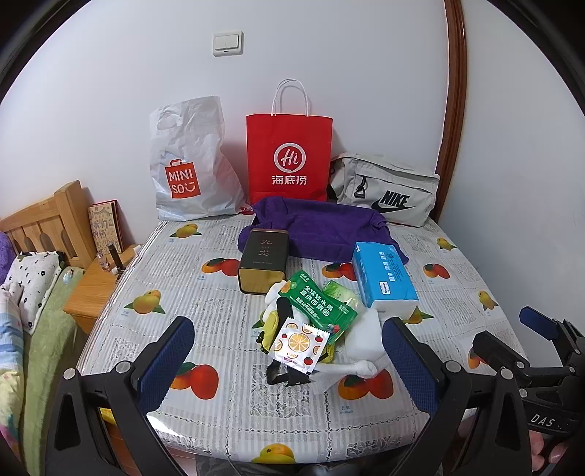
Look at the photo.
Which of the blue tissue pack seen at (x=384, y=276) or the purple towel seen at (x=322, y=227) is the shorter distance from the camera? Tell me briefly.
the blue tissue pack
Work out how far the dark tea tin seen at (x=263, y=260) is from the camera's viewpoint. No need to be exact. Tell me briefly.
The camera is 37cm from the dark tea tin seen at (x=263, y=260).
Taking depth into account, what's the distance between the white Miniso bag seen at (x=190, y=165) and point (x=435, y=321)? No need to be exact. Tell me briefly.
Roughly 62cm in a straight line.
Work out whether point (x=166, y=415) or the red paper bag seen at (x=289, y=157) is the more distant one. Tell me briefly.
The red paper bag seen at (x=289, y=157), I'd say.
Camera distance of point (x=236, y=414)? No need to be exact. Tell me briefly.
Close to 22cm.
Which is closer: the white Miniso bag seen at (x=190, y=165), the fruit-print sachet seen at (x=301, y=343)? Tell me briefly.
The fruit-print sachet, I think.
Could you estimate how far point (x=172, y=334) is from the camera? No need to be exact. Tell me briefly.
Estimated at 8cm.
